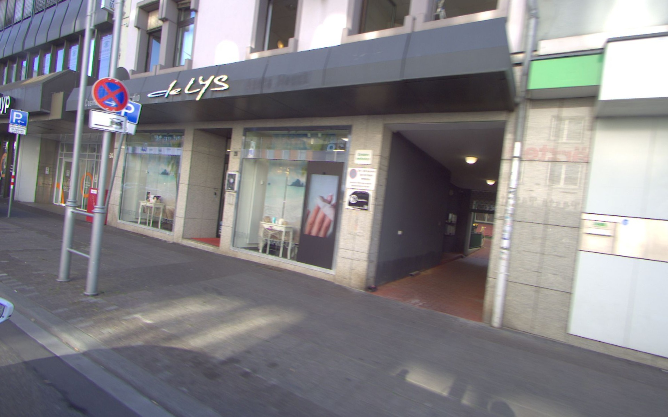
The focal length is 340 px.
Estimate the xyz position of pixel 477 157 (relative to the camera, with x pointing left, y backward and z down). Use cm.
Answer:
(-346, -834, -140)

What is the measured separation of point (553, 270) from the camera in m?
4.80

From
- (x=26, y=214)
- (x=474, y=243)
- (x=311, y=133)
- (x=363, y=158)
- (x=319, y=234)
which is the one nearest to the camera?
(x=363, y=158)

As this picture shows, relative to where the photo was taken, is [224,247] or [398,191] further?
[224,247]

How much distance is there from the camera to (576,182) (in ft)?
15.4

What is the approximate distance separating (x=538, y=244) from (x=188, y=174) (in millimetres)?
8078

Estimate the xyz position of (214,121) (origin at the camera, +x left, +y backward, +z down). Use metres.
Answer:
(3.02, -8.56, -2.31)

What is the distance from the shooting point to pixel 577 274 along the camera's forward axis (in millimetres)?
4684

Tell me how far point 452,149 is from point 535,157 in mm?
2825

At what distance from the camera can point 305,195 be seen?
23.1ft

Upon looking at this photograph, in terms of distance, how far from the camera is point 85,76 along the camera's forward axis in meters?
4.88

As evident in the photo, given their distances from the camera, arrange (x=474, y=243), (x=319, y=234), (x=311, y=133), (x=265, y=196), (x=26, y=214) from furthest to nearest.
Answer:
(x=474, y=243)
(x=26, y=214)
(x=265, y=196)
(x=311, y=133)
(x=319, y=234)

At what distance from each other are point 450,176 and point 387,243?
17.1 ft

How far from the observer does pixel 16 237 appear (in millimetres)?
7780

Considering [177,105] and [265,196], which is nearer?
[177,105]

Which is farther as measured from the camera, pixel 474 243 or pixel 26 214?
pixel 474 243

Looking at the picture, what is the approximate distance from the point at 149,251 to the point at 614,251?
8646 millimetres

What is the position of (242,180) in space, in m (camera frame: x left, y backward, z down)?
(2.23, -8.22, -0.87)

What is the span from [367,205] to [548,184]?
9.24 ft

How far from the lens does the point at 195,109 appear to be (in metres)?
7.56

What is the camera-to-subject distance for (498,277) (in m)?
5.11

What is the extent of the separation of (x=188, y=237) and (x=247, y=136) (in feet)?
10.4

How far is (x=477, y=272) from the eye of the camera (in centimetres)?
1083
